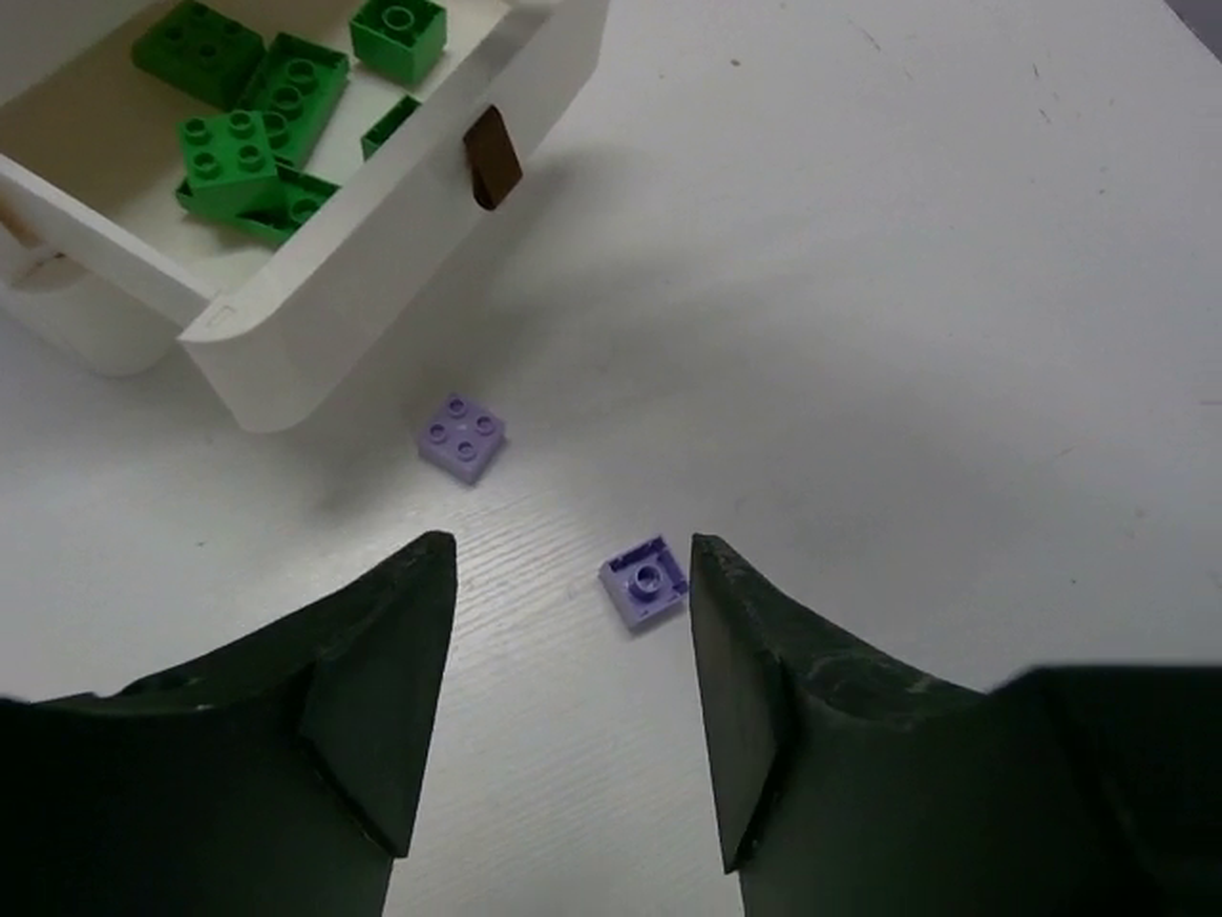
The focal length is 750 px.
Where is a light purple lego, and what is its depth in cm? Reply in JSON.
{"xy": [461, 440], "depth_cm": 35.9}
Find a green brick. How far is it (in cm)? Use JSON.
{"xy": [298, 81], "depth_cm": 32.3}
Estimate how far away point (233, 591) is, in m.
0.339
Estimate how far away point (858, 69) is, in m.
0.520
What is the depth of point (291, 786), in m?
0.074
